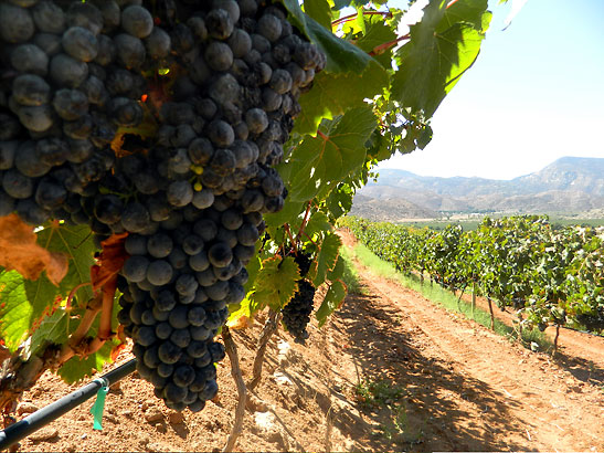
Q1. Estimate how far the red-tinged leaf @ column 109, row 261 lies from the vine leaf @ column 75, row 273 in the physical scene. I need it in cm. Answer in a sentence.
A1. The vine leaf @ column 75, row 273 and the red-tinged leaf @ column 109, row 261 sit about 11.0 centimeters from each other.

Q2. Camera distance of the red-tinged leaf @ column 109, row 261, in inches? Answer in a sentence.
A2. Measured from the camera, the red-tinged leaf @ column 109, row 261 is 14.7 inches away.

